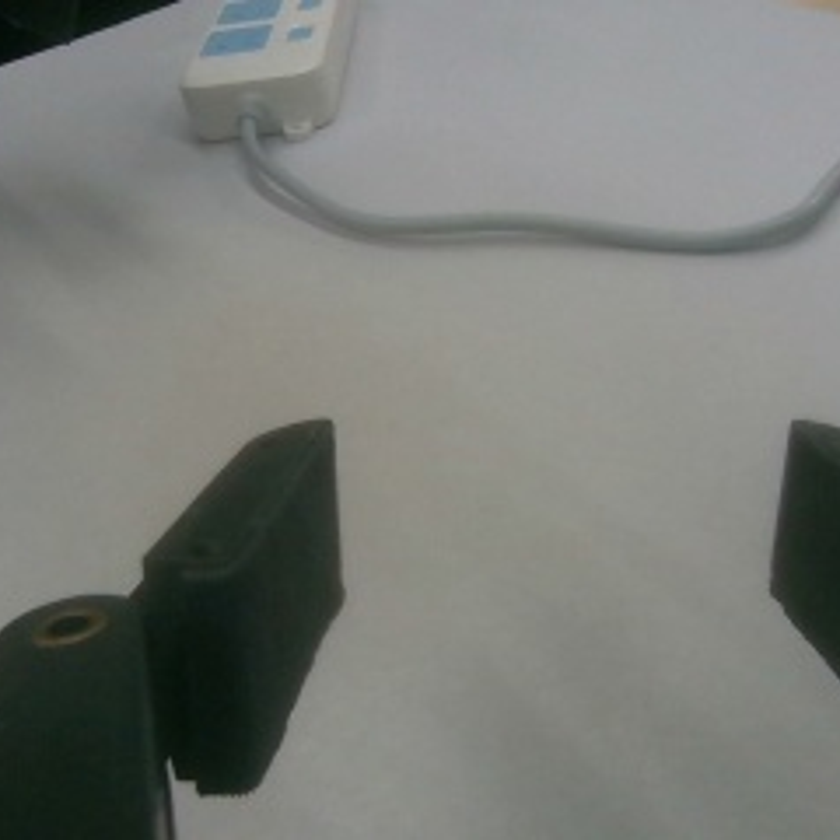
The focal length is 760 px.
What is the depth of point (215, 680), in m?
0.069
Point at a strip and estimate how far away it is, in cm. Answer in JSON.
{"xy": [267, 54], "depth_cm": 35.8}
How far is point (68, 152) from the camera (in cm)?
37.0
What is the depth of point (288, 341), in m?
0.265
